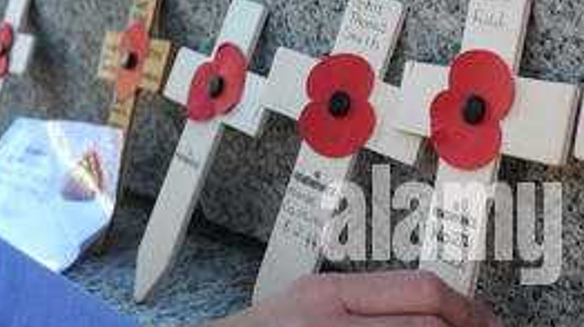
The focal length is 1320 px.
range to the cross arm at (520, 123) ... 532 millimetres
